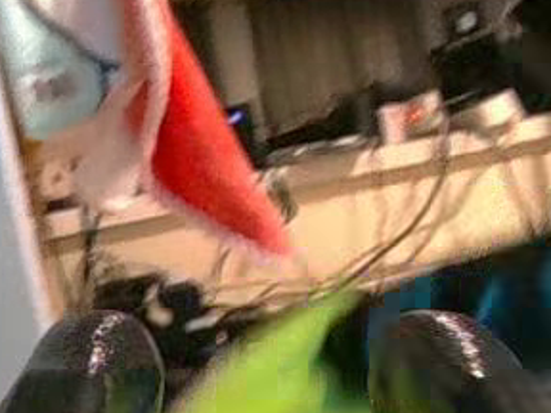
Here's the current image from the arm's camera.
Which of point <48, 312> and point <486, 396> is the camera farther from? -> point <48, 312>
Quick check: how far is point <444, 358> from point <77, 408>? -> 3.9 cm
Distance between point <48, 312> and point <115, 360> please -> 27.9 cm
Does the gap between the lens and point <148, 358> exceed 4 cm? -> yes
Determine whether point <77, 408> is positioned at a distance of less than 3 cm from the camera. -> no
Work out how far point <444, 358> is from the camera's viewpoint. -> 8.4 cm
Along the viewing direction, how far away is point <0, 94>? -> 35.4 cm
